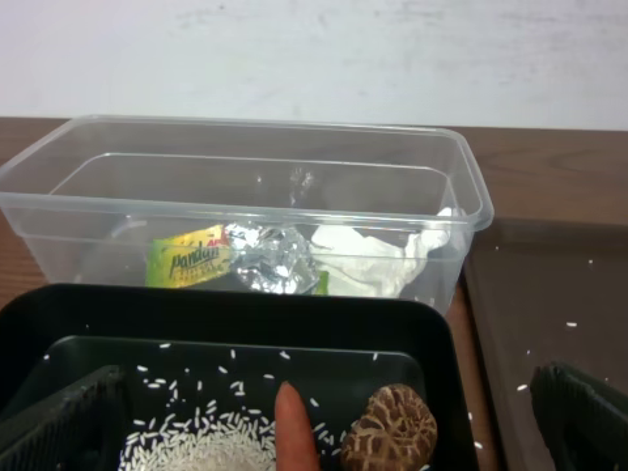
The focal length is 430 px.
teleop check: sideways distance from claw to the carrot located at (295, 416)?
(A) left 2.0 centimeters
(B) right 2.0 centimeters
A
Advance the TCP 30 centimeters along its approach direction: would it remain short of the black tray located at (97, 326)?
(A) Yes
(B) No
B
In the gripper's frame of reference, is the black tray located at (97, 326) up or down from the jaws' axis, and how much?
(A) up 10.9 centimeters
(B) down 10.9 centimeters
B
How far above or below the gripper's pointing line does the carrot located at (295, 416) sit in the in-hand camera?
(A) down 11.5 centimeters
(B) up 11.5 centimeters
A
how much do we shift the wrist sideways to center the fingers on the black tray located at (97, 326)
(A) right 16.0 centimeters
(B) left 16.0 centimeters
B
